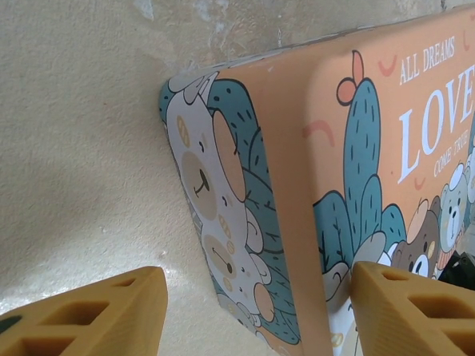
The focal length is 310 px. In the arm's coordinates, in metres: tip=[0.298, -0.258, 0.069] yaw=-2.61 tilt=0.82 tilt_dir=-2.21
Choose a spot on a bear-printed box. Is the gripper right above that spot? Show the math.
Bear-printed box: at (329, 152)
Spot straight below the gripper: (166, 229)
Error right in the picture ≈ 0.003 m
Error up in the picture ≈ 0.040 m
Picture right, in the arm's axes = (cos(yaw), sin(yaw)) = (cos(-2.61), sin(-2.61)) = (-0.862, -0.507)
Picture up, in the arm's axes = (-sin(yaw), cos(yaw)) = (0.507, -0.862)
Move = error right × picture right + error up × picture up = 0.003 × (-0.862, -0.507) + 0.040 × (0.507, -0.862) = (0.018, -0.036) m
New position = tip + move = (0.298, -0.258) + (0.018, -0.036) = (0.316, -0.294) m
Length of the move = √(0.018² + (-0.036)²) = 0.040 m
Lined up (within 0.02 m)? 0.040 ≥ 0.02, so no
